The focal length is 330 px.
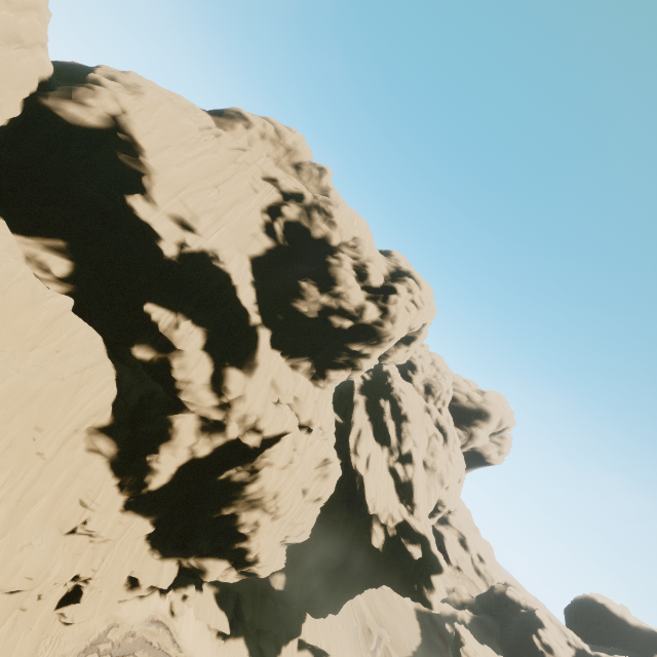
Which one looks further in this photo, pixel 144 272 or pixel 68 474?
pixel 144 272

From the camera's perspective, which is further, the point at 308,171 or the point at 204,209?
the point at 308,171

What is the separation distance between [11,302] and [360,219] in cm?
5059

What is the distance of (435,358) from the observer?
6762 centimetres

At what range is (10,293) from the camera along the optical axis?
16.2 meters

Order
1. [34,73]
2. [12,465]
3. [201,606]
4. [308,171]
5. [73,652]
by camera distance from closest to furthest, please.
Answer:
[12,465]
[73,652]
[34,73]
[201,606]
[308,171]

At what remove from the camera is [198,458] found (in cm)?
2461

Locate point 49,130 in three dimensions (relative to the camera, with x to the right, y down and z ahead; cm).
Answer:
(-2043, -1448, 2408)

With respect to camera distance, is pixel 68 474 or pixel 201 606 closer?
pixel 68 474

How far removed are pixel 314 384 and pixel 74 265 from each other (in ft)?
71.5

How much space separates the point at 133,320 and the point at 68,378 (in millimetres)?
7996

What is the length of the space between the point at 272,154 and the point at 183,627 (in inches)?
1869

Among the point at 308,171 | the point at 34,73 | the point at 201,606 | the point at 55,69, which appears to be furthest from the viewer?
the point at 308,171

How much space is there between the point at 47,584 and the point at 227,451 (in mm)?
11605

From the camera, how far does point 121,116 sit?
81.4 ft

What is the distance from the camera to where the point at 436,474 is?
48656 mm

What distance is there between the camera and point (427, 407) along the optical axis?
5744 centimetres

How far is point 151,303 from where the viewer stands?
84.6ft

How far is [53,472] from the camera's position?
1961 centimetres

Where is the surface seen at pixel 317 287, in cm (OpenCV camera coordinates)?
(-100, -377, 3053)

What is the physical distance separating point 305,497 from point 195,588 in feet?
41.9

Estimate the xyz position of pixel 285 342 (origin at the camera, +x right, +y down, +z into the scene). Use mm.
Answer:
(-3951, 1285, 30469)

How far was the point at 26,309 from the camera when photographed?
1798 cm
